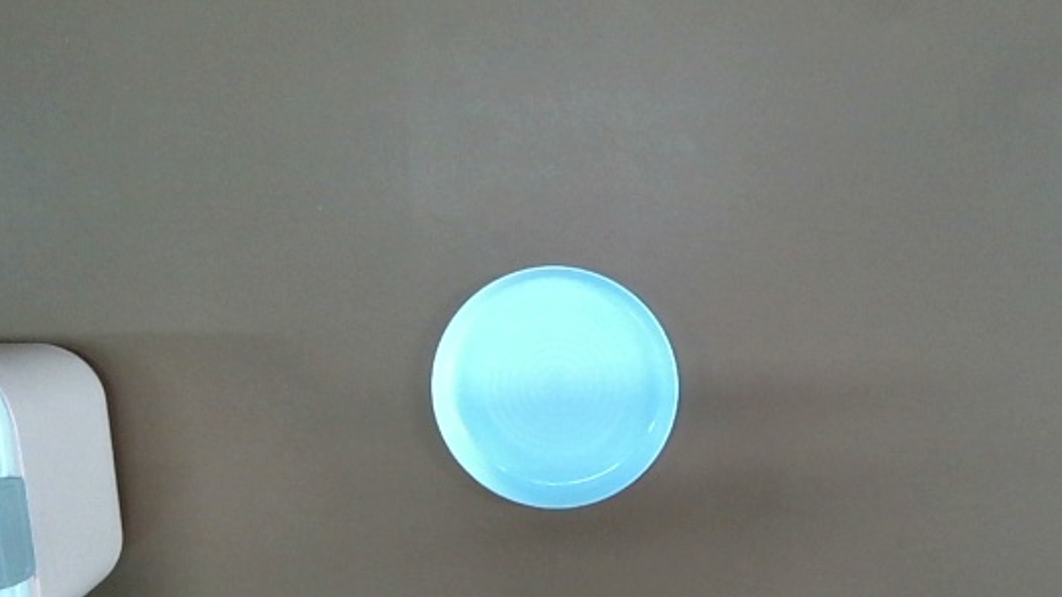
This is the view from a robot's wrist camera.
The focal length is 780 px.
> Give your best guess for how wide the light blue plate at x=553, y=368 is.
My estimate is 18 cm.
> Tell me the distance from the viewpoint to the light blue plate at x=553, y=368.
Depth: 59 cm.
